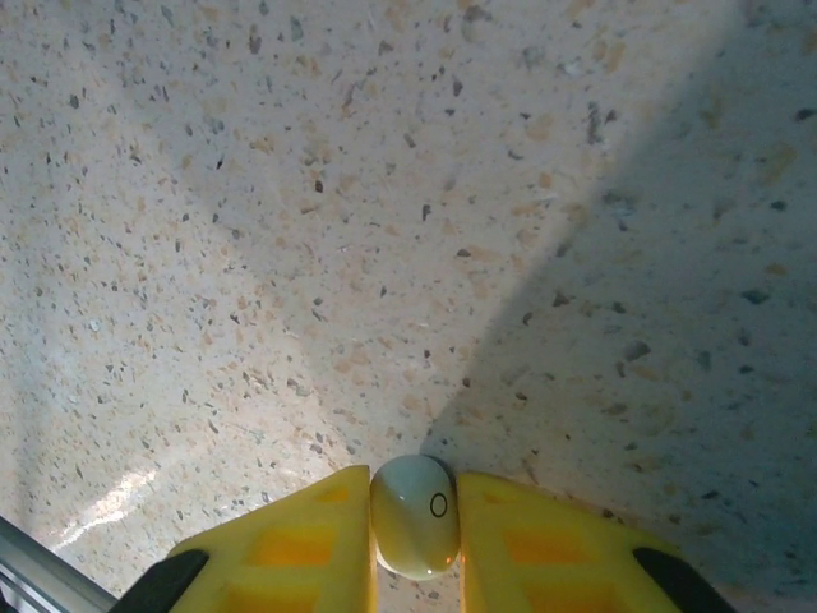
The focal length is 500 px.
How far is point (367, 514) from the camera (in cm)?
7.4
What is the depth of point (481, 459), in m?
0.09
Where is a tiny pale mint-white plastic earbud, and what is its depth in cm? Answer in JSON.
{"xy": [415, 517], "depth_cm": 8.5}
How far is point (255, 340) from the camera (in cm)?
11.1
